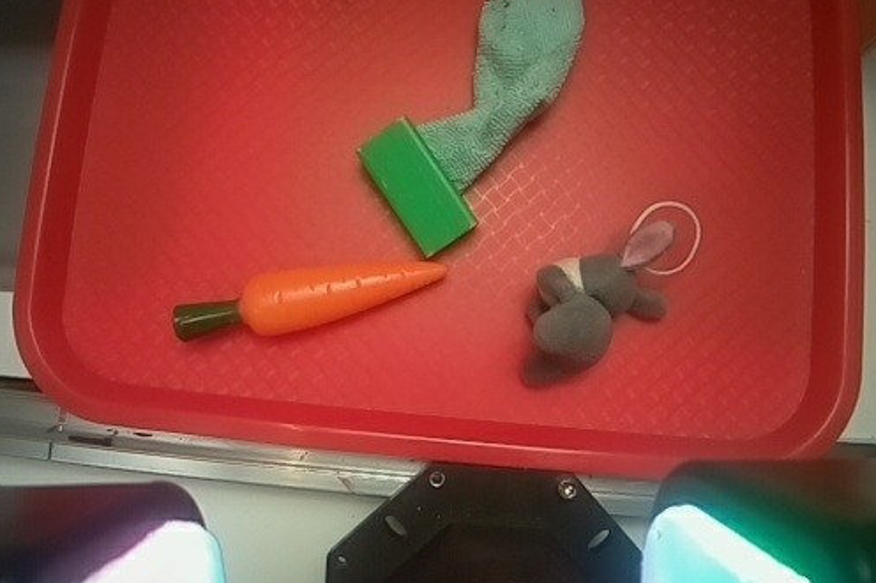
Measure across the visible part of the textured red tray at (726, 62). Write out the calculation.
Physical size ≈ 41.1 cm
Opposite edges: (44, 126), (860, 196)
Apparent size = sqrt((860 - 44)^2 + (196 - 126)^2) = 819 px
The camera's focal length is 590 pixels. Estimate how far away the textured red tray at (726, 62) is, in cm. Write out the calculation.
Distance = focal length * physical size / apparent size = 590 * 41.1 / 819 = 29.6 cm
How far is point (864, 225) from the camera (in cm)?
27.9
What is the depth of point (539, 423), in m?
0.282
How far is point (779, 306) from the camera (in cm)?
28.4
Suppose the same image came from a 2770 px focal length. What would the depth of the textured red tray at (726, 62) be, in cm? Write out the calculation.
Distance = focal length * physical size / apparent size = 2770 * 41.1 / 819 = 139.0 cm
